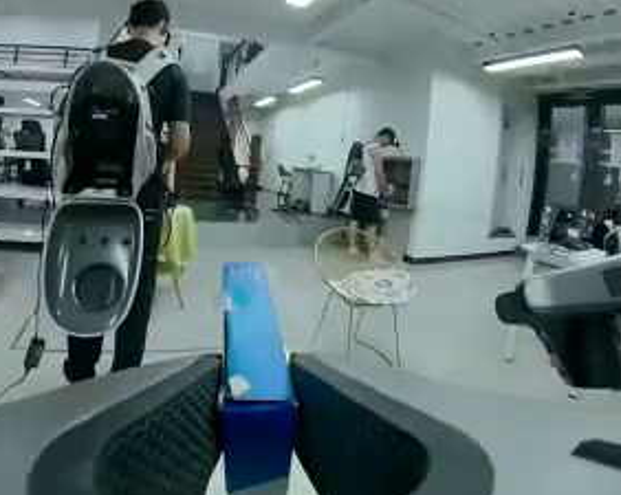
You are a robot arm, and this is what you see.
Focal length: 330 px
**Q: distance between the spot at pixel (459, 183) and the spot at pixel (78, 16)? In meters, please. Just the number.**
5.1

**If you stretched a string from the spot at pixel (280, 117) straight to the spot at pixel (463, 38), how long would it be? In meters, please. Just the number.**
3.0

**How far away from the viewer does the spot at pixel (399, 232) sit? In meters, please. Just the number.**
4.2

